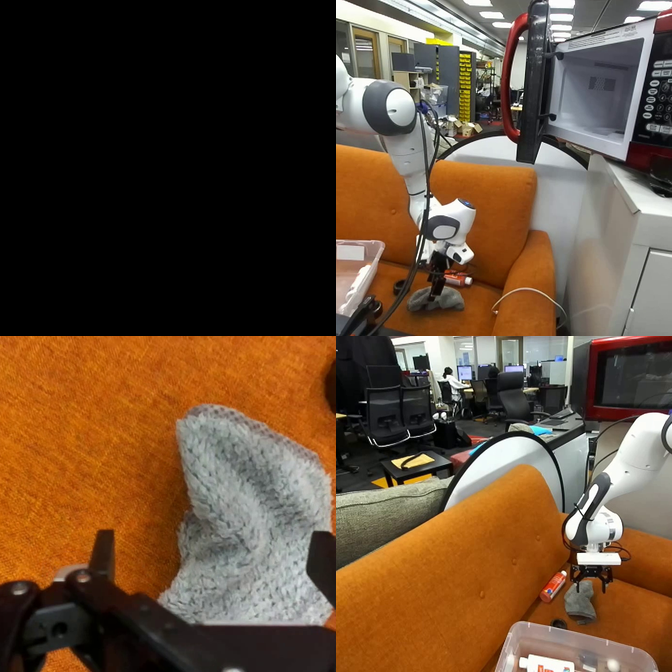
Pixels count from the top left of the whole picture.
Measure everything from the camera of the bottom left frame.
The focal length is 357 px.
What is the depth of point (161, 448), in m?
0.236
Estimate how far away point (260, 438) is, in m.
0.191
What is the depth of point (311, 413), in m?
0.234
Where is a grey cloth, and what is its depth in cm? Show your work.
Location: (257, 519)
Opposite edges: (185, 513), (330, 515)
Size in the image = √((330 − 185)² + (515 − 513)²) = 145 px
True size ≈ 8.6 cm
Depth = focal length × true size / size in the image = 357 × 8.6 / 145 = 21.2 cm
